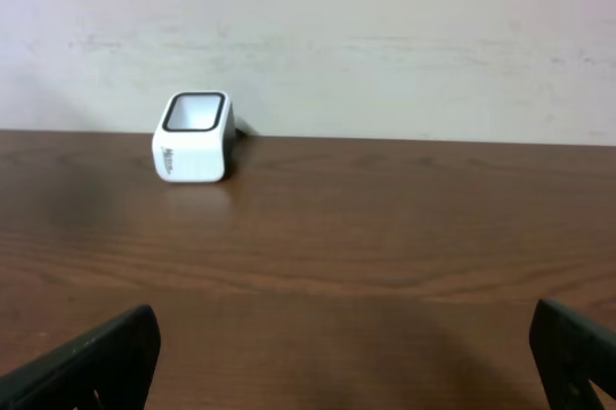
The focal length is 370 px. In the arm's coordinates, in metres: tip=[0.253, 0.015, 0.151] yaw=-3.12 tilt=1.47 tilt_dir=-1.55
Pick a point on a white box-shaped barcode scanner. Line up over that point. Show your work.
White box-shaped barcode scanner: pixel (194, 137)
Spot straight below the gripper: below the picture
Gap right in the picture ~ -0.179 m
Gap up in the picture ~ 0.363 m
Picture right, in the arm's axes = (cos(yaw), sin(yaw)) = (cos(-3.12), sin(-3.12)) = (-1.000, -0.022)
Picture up, in the arm's axes = (-sin(yaw), cos(yaw)) = (0.022, -1.000)
Move = gap right * picture right + gap up * picture up = -0.179 * (-1.000, -0.022) + 0.363 * (0.022, -1.000) = (0.187, -0.359) m
New position = tip + move = (0.253, 0.015) + (0.187, -0.359) = (0.440, -0.344) m
Distance to move = sqrt(0.187**2 + (-0.359)**2) = 0.405 m
Lined up before the move (within 0.02 m)? 0.405 >= 0.02, so no
